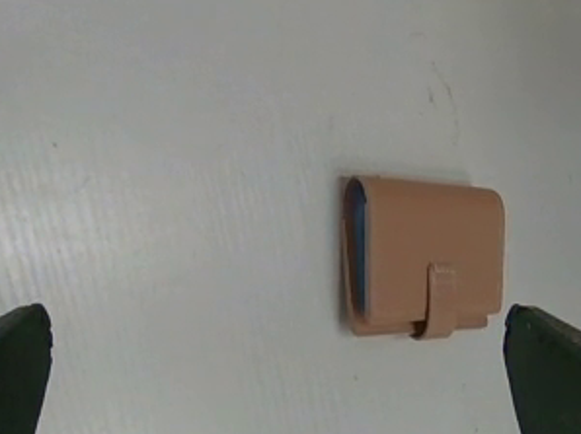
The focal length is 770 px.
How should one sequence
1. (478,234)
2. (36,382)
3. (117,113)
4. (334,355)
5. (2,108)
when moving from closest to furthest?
(36,382) < (2,108) < (117,113) < (334,355) < (478,234)

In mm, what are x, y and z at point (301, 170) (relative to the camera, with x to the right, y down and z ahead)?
(5, -22, 363)

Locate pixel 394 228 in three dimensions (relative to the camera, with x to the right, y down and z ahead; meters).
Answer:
(0.051, 0.006, 0.373)

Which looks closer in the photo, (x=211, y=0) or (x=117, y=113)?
(x=117, y=113)

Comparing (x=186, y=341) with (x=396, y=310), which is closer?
(x=186, y=341)

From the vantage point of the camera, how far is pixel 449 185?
0.411m

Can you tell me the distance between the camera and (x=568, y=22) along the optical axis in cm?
51.4

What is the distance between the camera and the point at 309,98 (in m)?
0.367

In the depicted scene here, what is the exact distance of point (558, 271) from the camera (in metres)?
0.496

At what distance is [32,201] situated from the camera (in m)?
0.281

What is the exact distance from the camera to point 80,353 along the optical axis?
29.1cm

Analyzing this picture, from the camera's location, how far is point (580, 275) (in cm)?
51.2

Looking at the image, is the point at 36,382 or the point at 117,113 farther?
the point at 117,113

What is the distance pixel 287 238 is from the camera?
35.6 cm

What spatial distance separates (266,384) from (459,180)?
0.559ft

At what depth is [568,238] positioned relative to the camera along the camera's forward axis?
0.505 meters

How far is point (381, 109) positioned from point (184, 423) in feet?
0.613

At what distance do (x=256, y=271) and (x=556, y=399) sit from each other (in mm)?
230

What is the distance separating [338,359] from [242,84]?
0.457 ft

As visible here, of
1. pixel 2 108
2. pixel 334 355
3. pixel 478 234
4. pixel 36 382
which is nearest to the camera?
pixel 36 382

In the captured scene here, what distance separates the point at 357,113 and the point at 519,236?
0.150 m

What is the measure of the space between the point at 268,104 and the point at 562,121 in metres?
0.244

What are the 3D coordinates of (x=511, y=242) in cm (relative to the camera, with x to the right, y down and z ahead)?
(13.4, 1.5, 46.5)
